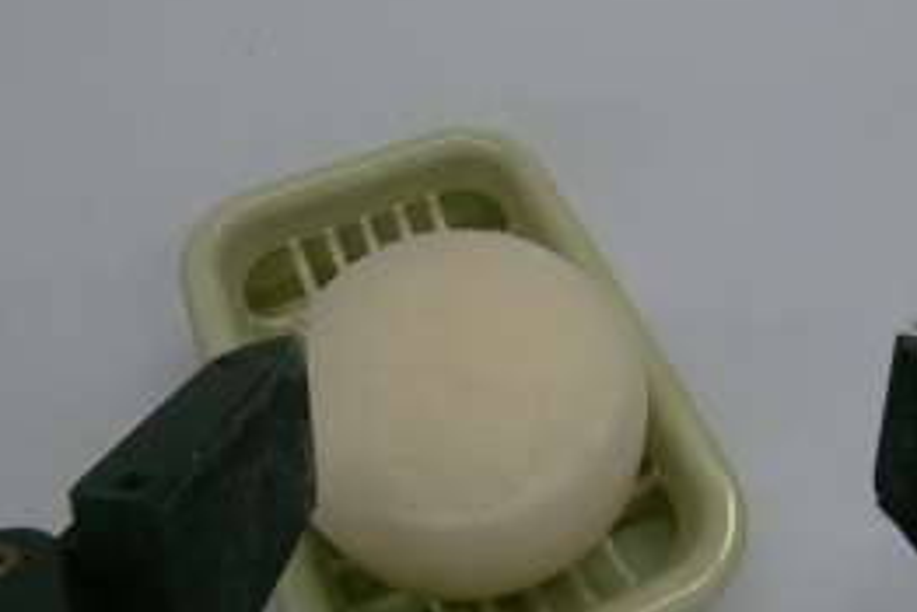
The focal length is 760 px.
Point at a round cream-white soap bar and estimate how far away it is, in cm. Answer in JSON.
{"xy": [474, 365], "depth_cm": 13.8}
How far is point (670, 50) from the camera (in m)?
0.25
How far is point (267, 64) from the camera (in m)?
0.24
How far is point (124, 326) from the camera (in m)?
0.19
